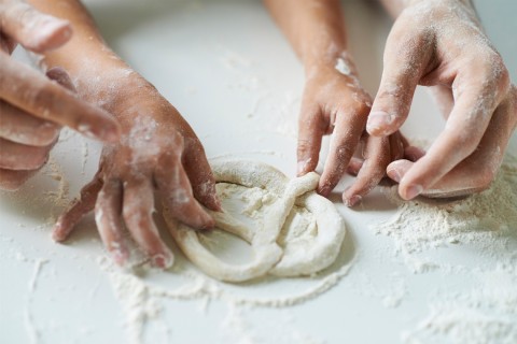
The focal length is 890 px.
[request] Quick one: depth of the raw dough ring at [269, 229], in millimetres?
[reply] About 634 millimetres
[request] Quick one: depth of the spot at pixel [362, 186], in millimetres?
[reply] About 672 millimetres
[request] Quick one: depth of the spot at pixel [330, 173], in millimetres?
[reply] About 673 millimetres
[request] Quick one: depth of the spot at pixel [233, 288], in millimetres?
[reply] About 603 millimetres
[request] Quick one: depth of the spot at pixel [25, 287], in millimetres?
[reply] About 595 millimetres
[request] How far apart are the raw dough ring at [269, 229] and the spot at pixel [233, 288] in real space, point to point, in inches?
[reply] About 2.2 inches
